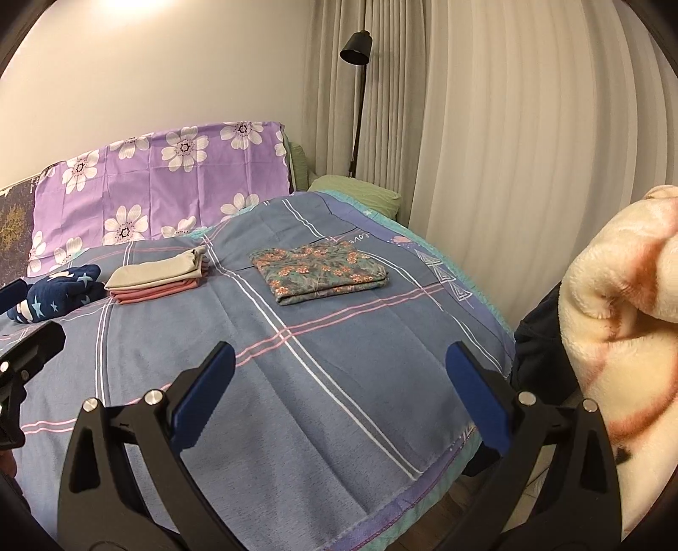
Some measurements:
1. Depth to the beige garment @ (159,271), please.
Looks like 44.8 cm.
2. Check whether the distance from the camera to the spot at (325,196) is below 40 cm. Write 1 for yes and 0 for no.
0
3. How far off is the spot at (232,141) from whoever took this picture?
Looks like 111.1 cm.
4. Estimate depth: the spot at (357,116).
110.6 cm from the camera.
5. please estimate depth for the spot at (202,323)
37.9 cm from the camera.
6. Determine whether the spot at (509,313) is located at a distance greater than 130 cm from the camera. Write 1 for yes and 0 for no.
0
